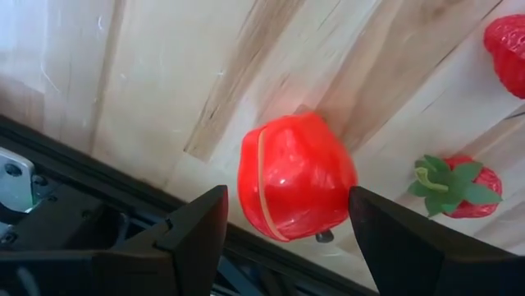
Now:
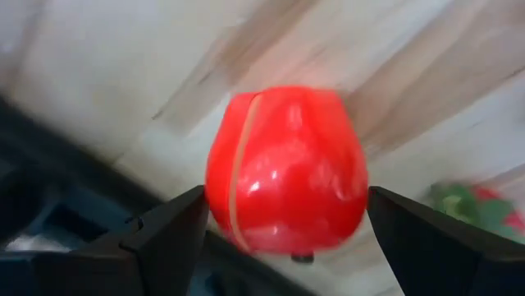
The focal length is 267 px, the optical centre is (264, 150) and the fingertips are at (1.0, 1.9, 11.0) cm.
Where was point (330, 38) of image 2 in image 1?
[289, 68]
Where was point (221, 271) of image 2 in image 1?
[261, 266]
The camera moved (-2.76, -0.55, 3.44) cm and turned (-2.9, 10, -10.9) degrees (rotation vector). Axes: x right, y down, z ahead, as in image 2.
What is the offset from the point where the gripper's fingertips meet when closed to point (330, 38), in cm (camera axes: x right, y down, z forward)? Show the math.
In image 1: (289, 68)
Lens distortion: small
Corrected for the turn = (289, 68) rotated by (2.9, -10, 10.9) degrees = (259, 55)
Parallax in x = 259 - 330 = -71 px
Pixels from centre = 259 - 264 = -5 px
Depth = (focal length * move right - pixels from centre * move ahead) / parallax = (267 * (-2.76) - (-5) * 3.44) / (-71) = (-736.92 - (-17.2)) / (-71) = -719.72 / (-71) = 10.1 cm
Right of the camera = (x - centre x) * depth / focal length = (330 - 264) * 10.1 / 267 = 2.5 cm
Down from the camera = (y - centre y) * depth / focal length = (38 - 150) * 10.1 / 267 = -4.2 cm
From the fingertips = (right, down, depth) - fingertips = (2.5, -4.2, 10.1) - (1.0, 1.9, 11.0) = (1.5, -6.1, -0.9) cm
Would closing now pinch that exact spot? no
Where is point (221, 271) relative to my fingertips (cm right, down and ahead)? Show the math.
In image 1: (261, 266)
Lens distortion: small
Corrected for the turn = (261, 266) rotated by (2.9, -10, 10.9) degrees = (194, 246)
Parallax in x = 194 - 221 = -27 px
Pixels from centre = 194 - 264 = -70 px
Depth = (focal length * move right - pixels from centre * move ahead) / parallax = (267 * (-2.76) - (-70) * 3.44) / (-27) = (-736.92 - (-240.8)) / (-27) = -496.12 / (-27) = 18.4 cm
Right of the camera = (x - centre x) * depth / focal length = (221 - 264) * 18.4 / 267 = -3.0 cm
Down from the camera = (y - centre y) * depth / focal length = (271 - 150) * 18.4 / 267 = 8.3 cm
From the fingertips = (right, down, depth) - fingertips = (-3.0, 8.3, 18.4) - (1.0, 1.9, 11.0) = (-4.0, 6.4, 7.4) cm
Would closing now pinch that exact spot? no
